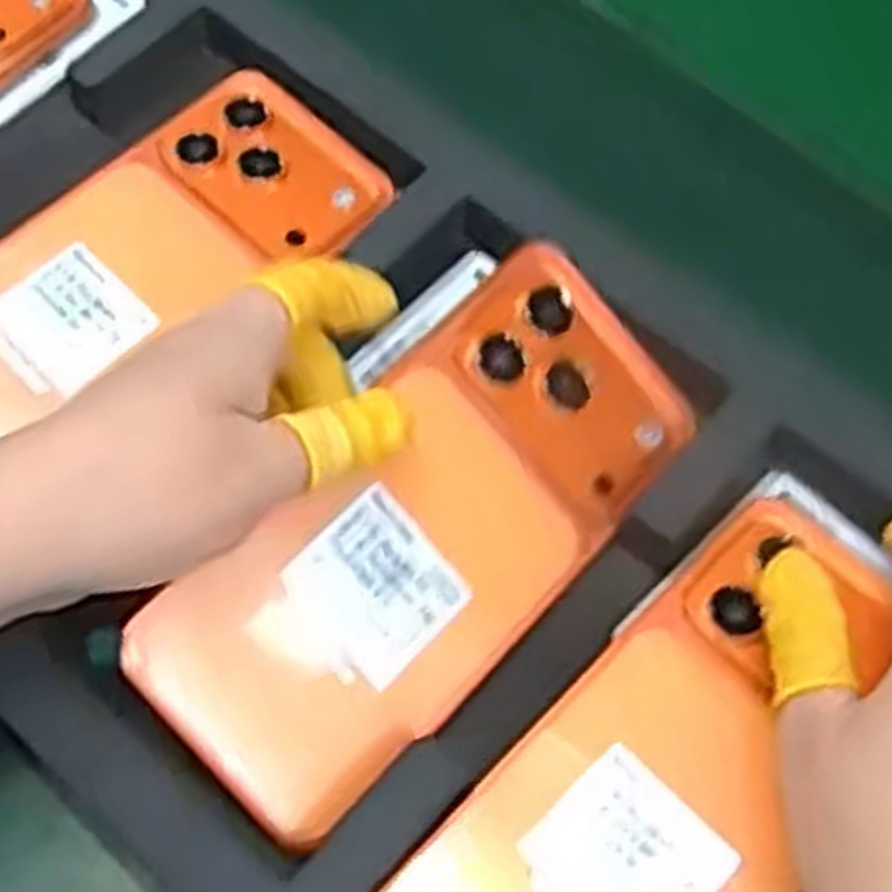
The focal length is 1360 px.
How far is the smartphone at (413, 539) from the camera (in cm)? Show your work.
Edges: (198, 758), (636, 336)
True span parallel to the image plane: about 16.0 cm
Span in pixels = sqrt((636 - 198)^2 + (758 - 336)^2) = 608 px
Distance = focal length * true span / span in pixels = 1360 * 16.0 / 608 = 35.8 cm
